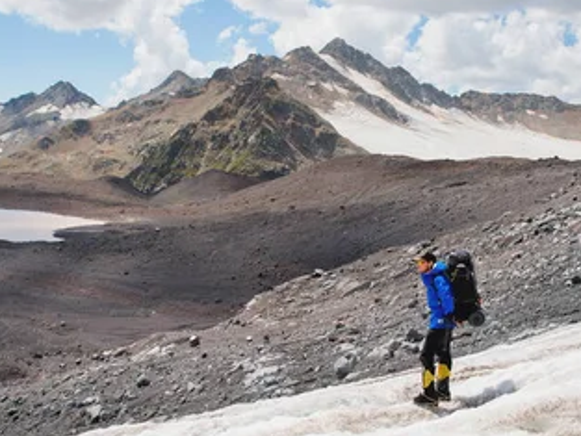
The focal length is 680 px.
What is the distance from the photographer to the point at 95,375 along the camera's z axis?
2219 centimetres

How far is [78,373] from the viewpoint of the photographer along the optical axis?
78.9 feet

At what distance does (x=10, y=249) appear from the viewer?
180 feet

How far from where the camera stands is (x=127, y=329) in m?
36.1

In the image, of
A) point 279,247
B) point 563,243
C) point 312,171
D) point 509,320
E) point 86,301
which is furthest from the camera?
point 312,171

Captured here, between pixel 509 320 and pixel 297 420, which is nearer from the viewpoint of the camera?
pixel 297 420

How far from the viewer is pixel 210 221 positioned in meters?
61.7

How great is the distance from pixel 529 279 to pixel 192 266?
33589mm

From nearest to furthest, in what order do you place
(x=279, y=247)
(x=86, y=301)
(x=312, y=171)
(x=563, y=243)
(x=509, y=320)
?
(x=509, y=320), (x=563, y=243), (x=86, y=301), (x=279, y=247), (x=312, y=171)

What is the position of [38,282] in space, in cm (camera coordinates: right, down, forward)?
(-1695, 437, 4512)

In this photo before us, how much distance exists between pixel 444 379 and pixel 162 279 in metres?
38.9

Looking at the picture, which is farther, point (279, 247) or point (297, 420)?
point (279, 247)

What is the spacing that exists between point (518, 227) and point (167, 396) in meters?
15.1

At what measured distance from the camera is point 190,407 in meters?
17.8

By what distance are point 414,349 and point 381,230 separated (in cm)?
3169

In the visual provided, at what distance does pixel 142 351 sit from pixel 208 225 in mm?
34772

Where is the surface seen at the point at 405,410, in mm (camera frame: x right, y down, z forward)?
(1823, 3068, 10767)

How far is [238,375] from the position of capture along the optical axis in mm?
18603

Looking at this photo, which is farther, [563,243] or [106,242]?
[106,242]

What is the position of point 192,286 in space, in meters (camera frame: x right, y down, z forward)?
(-6.68, 4.67, 45.93)

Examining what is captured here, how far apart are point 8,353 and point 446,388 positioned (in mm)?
26049

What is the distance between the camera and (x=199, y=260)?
51.5 metres

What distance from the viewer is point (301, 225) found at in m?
54.9
